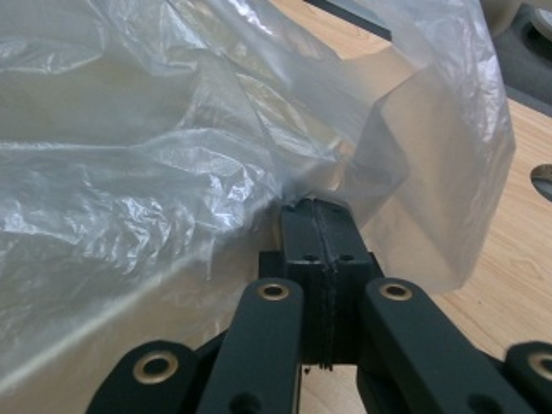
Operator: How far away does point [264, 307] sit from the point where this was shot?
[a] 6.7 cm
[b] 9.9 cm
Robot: a
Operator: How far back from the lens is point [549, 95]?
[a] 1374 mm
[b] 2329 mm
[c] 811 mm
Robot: a
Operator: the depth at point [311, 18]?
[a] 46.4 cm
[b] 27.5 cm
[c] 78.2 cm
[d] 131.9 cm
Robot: a
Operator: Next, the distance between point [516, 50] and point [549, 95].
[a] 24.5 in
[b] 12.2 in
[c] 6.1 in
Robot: b
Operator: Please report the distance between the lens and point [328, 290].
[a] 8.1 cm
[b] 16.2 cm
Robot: a
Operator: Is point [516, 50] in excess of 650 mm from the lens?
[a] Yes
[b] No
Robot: a
